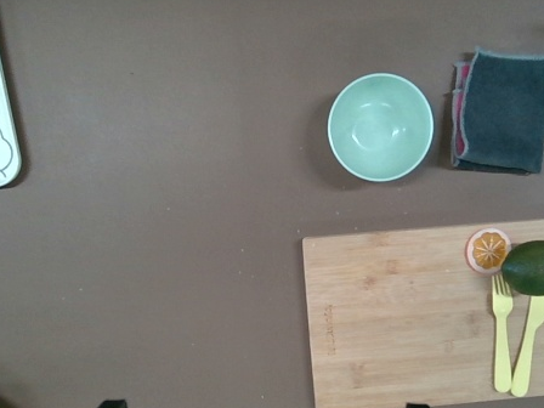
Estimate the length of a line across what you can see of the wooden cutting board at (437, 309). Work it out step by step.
Real size ≈ 23.5 cm
Edges: (431, 229), (444, 403)
Size in the image = sqrt((444 - 431)^2 + (403 - 229)^2) = 174 px
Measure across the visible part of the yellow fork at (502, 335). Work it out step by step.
Real size ≈ 15.1 cm
Edges: (502, 279), (502, 391)
Size in the image = 391 - 279 = 112 px
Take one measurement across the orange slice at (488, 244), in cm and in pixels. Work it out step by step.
Real size ≈ 5.7 cm
Edges: (475, 270), (497, 230)
Size in the image = sqrt((497 - 475)^2 + (270 - 230)^2) = 46 px
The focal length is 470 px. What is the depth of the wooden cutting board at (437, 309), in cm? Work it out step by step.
Distance = focal length * real size / size in the image = 470 * 23.5 / 174 = 63.5 cm
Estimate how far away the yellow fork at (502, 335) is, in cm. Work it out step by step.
Distance = focal length * real size / size in the image = 470 * 15.1 / 112 = 63.4 cm
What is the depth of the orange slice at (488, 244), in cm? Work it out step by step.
Distance = focal length * real size / size in the image = 470 * 5.7 / 46 = 58.2 cm
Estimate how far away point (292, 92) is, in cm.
57.8
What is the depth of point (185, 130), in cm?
58.4
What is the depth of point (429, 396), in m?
0.622
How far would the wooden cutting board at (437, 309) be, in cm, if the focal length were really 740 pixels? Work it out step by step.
Distance = focal length * real size / size in the image = 740 * 23.5 / 174 = 99.9 cm
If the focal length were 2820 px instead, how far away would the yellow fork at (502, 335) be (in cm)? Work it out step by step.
Distance = focal length * real size / size in the image = 2820 * 15.1 / 112 = 380.2 cm
